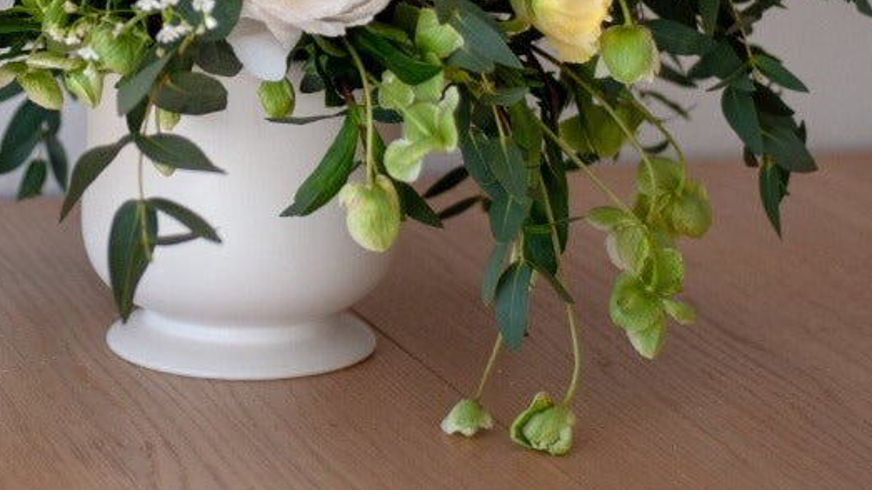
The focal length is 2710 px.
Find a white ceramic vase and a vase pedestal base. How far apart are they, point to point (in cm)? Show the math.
White ceramic vase: at (254, 252), depth ≈ 114.1 cm
Vase pedestal base: at (239, 345), depth ≈ 117.2 cm
Offset in the image plane ≈ 4.5 cm
Depth offset = 117.2 − 114.1 = 3.1 cm
Distance = √(offset in the image plane² + depth offset²) = √(4.5² + 3.1²) = 5.5 cm
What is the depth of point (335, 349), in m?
1.184
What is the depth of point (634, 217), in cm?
109.9
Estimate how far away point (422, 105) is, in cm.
105.0
